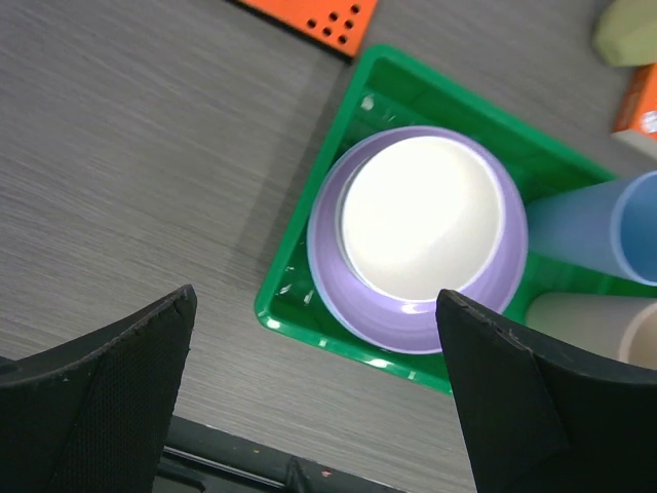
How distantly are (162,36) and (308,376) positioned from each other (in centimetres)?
33.3

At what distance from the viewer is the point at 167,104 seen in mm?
349

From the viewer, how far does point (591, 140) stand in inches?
17.03

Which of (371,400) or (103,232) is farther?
(371,400)

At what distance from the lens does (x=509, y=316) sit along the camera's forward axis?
42.2 centimetres

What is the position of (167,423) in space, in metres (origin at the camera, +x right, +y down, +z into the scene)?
(-0.050, 0.054, 0.123)

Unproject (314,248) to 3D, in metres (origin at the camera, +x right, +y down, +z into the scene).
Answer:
(-0.012, -0.001, 0.324)

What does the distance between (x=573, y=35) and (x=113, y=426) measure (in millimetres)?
524

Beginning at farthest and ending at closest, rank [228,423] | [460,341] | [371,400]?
1. [371,400]
2. [228,423]
3. [460,341]

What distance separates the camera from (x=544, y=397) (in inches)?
3.15

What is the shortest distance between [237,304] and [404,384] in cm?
18.6

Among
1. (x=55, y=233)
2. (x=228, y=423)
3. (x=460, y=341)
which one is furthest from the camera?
(x=228, y=423)

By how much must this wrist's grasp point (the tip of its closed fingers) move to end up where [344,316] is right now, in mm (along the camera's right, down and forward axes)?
(15, 37, 176)

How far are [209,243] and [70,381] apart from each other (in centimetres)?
29.5

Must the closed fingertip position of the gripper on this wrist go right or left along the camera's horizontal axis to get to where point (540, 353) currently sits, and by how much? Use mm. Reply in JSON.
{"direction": "right", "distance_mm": 49}

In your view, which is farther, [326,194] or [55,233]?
[55,233]

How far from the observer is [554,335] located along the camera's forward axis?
0.38 m

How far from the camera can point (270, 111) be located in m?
0.37

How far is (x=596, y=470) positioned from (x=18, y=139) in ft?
1.37

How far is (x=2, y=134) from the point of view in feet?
1.07

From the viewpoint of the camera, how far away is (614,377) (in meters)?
0.07

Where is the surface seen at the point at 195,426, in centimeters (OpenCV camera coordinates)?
(-12.8, 17.0, 38.2)

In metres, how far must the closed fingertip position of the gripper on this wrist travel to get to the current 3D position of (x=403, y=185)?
0.15

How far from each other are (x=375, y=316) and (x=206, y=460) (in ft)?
0.73

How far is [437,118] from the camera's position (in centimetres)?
38.0

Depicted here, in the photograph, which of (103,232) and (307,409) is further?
(307,409)

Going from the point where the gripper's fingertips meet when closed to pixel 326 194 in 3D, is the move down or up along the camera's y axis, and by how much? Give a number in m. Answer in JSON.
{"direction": "up", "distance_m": 0.060}
